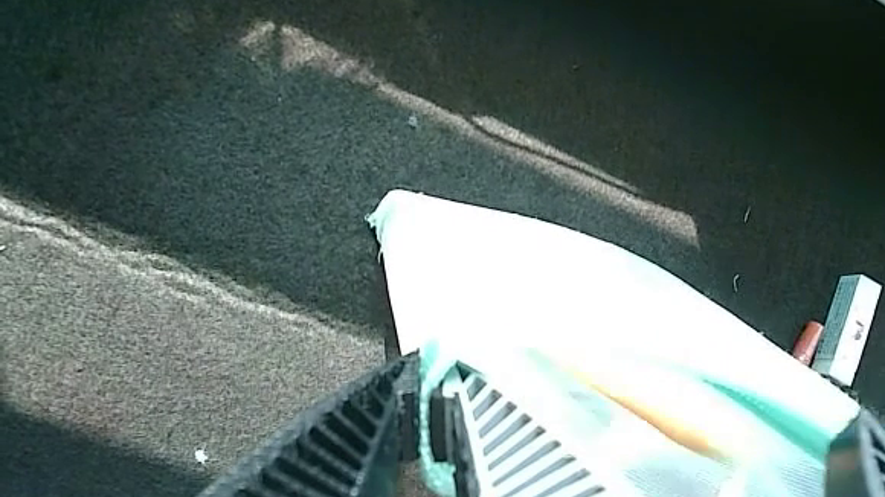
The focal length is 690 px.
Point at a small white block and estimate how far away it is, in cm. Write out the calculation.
Pixel: (850, 325)
Endpoints: (826, 322), (867, 335)
Span in the image = √((867 − 826)² + (335 − 322)²) = 43 px
Real span ≈ 2.2 cm
Depth = focal length × real span / span in the image = 690 × 2.2 / 43 = 35.3 cm
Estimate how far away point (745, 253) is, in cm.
35.1
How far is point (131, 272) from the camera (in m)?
0.285
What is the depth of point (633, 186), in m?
0.340
